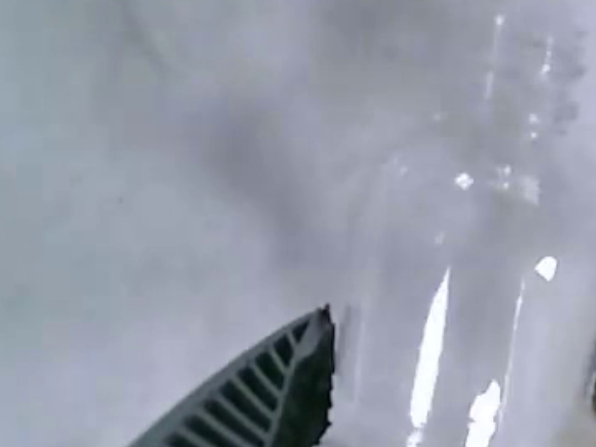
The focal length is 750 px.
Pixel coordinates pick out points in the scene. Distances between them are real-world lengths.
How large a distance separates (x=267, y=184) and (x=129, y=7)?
0.124 ft

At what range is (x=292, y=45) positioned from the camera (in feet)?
0.423

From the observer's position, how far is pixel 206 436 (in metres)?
0.101

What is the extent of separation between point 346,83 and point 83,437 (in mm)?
92

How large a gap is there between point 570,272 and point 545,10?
0.047 metres

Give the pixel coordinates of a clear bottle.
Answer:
(489, 217)

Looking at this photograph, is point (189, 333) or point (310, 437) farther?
point (189, 333)

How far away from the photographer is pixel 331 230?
141mm

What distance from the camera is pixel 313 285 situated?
14.4 centimetres

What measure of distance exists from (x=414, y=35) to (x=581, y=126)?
0.034m

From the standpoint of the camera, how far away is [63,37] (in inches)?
5.20

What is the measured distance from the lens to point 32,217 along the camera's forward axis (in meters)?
0.145

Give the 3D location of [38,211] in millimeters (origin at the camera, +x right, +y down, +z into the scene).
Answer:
(-47, -2, 144)

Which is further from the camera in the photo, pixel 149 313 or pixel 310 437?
pixel 149 313

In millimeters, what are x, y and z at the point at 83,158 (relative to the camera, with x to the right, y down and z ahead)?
(-38, -12, 140)

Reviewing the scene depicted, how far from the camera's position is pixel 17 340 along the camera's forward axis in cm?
15.4

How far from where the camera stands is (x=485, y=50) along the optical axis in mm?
126
